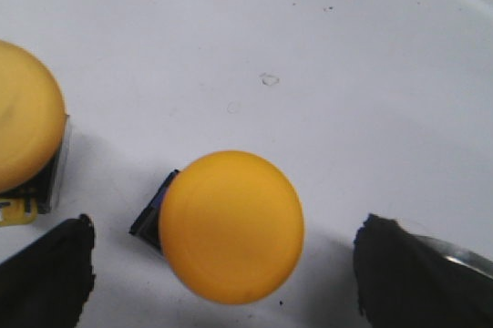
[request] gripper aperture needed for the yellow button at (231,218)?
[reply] 3.8 centimeters
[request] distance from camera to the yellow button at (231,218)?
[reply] 11.4 centimeters
